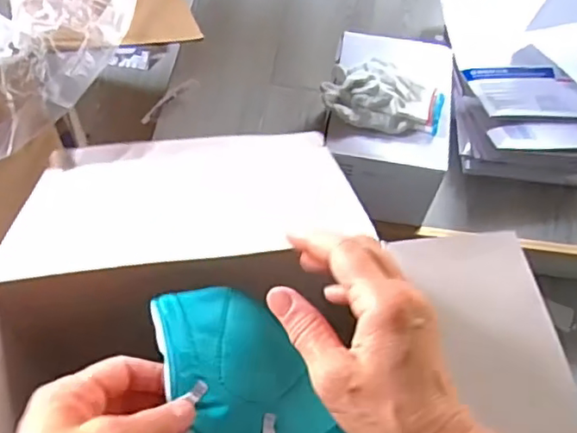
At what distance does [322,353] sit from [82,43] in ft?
1.636

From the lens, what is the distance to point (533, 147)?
97.2 cm

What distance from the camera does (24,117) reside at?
2.045ft

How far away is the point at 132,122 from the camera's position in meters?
1.252

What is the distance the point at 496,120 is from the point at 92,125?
0.782 meters

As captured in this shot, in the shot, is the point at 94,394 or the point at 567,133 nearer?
the point at 94,394

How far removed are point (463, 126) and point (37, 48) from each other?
0.717 m

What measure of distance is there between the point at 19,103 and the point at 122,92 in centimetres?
68.2

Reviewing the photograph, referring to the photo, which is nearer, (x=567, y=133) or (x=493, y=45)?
(x=567, y=133)

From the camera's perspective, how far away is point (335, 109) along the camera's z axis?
2.905ft

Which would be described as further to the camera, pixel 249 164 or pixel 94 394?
pixel 249 164

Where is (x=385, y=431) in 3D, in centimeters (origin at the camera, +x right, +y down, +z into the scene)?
(4.8, 10.6, 29.5)

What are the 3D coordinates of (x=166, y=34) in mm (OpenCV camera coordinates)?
(-146, -220, 722)

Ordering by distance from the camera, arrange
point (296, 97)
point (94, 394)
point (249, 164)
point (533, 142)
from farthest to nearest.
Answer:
1. point (296, 97)
2. point (533, 142)
3. point (249, 164)
4. point (94, 394)

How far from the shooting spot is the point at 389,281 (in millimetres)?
318

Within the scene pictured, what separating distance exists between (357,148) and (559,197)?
1.279ft

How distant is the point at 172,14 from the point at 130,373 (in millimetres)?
523

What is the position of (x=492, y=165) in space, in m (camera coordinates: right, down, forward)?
(0.348, -0.088, 1.016)

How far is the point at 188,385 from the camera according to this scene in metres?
0.351

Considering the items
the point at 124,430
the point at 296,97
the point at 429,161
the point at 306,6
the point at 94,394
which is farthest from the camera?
the point at 306,6

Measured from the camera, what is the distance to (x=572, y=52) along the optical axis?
1.075 meters

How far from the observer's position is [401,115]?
89.3 centimetres

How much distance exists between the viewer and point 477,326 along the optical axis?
39.8cm
